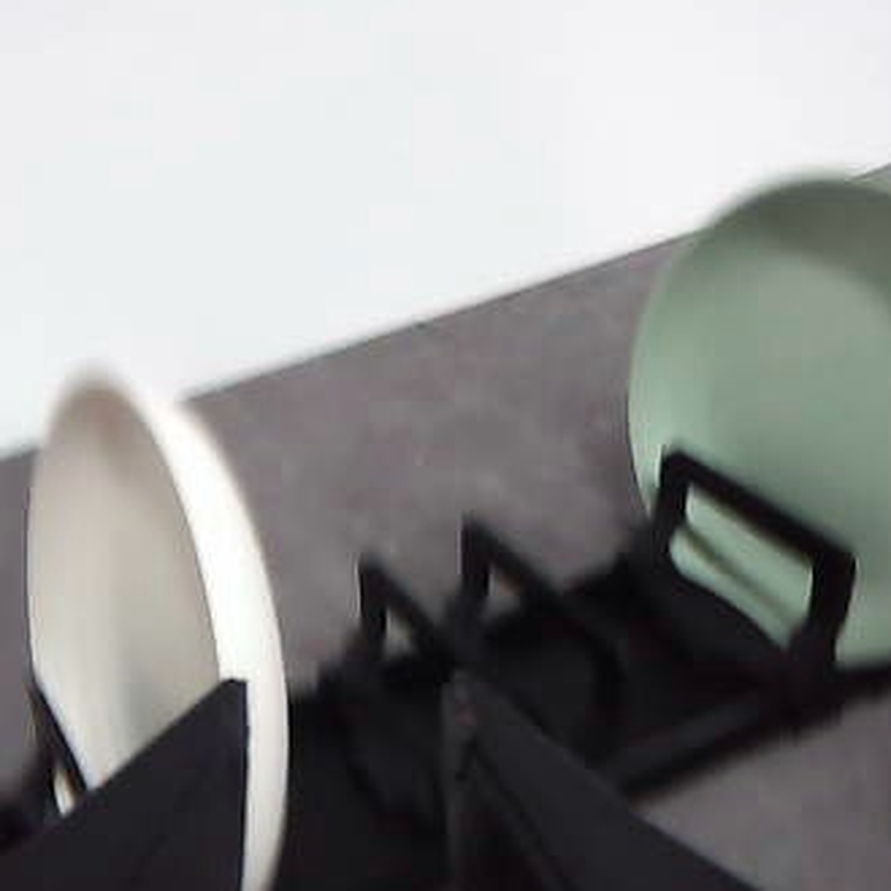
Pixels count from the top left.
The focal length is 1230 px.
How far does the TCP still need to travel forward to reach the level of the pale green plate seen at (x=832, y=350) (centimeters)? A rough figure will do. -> 37 cm
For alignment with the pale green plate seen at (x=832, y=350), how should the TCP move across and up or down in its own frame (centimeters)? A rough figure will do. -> 20 cm to the right, 6 cm down
